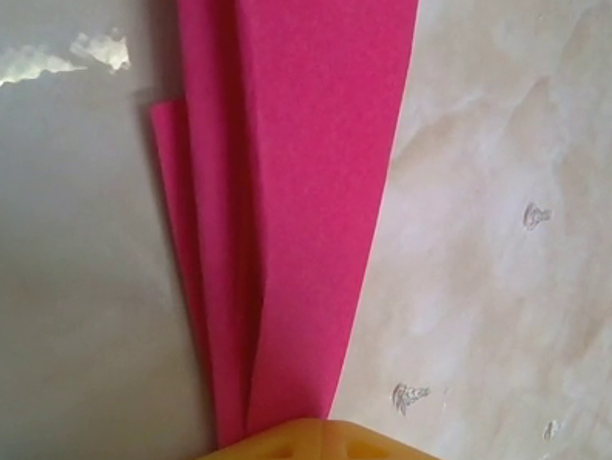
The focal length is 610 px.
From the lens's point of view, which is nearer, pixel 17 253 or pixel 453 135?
pixel 17 253

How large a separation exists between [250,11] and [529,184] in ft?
0.284

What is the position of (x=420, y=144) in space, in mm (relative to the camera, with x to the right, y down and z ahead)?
(19, -14, 102)

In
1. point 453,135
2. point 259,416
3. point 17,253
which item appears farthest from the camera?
point 453,135

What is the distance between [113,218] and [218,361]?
0.024 metres

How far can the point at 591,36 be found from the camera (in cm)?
14.1

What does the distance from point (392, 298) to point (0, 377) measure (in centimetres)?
6.3

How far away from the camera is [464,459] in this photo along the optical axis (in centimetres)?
13.6

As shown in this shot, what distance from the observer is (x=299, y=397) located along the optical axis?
0.088 m

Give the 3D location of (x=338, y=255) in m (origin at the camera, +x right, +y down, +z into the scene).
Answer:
(0.005, 0.004, 0.087)

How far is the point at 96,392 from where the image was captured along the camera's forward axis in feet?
0.224

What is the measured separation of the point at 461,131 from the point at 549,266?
57 mm

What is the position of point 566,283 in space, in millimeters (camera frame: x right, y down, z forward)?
(69, 14, 158)

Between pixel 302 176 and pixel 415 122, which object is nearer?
pixel 302 176

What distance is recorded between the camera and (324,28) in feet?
0.250

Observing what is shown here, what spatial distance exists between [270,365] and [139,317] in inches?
0.81

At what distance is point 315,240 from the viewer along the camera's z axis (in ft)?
0.272

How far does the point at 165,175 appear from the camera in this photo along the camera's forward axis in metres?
0.068

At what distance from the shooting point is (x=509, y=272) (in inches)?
5.26

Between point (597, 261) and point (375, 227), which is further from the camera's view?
point (597, 261)

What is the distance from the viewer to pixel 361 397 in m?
0.104

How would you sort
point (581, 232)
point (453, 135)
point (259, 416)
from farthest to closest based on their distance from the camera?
1. point (581, 232)
2. point (453, 135)
3. point (259, 416)

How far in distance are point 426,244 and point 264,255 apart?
0.041m
